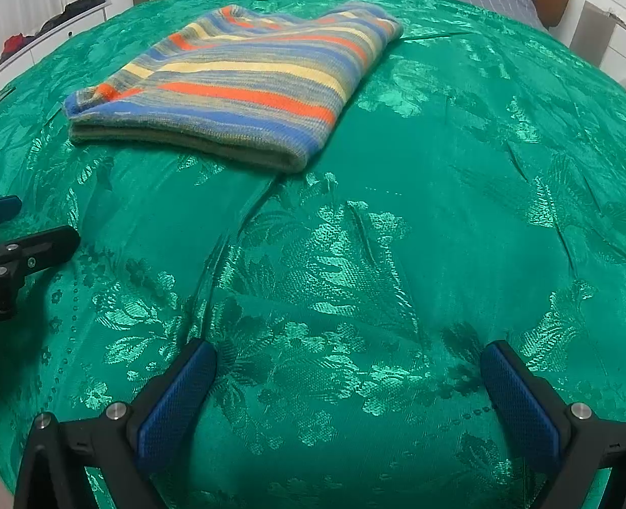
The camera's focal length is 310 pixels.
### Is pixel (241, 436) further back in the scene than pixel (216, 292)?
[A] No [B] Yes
A

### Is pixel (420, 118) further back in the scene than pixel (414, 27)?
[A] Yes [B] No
B

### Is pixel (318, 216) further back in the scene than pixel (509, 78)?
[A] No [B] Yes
A

